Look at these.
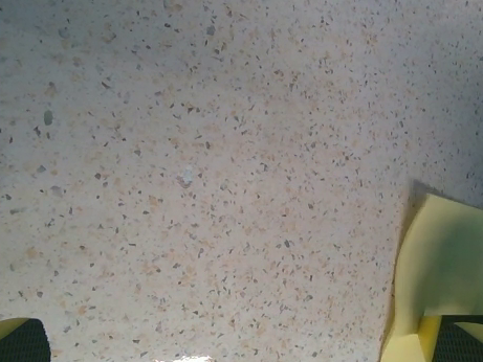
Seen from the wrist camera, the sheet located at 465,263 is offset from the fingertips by 19 centimetres to the right.
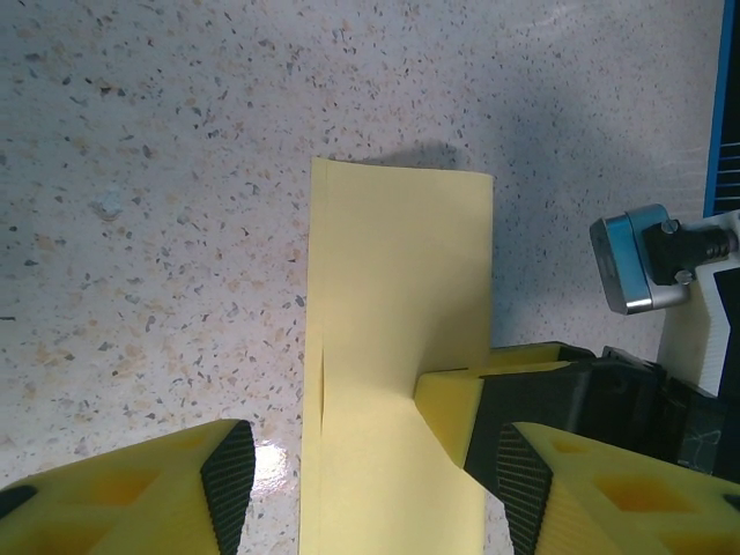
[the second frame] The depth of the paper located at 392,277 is 20 centimetres.
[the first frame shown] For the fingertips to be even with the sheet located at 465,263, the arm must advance 21 centimetres.
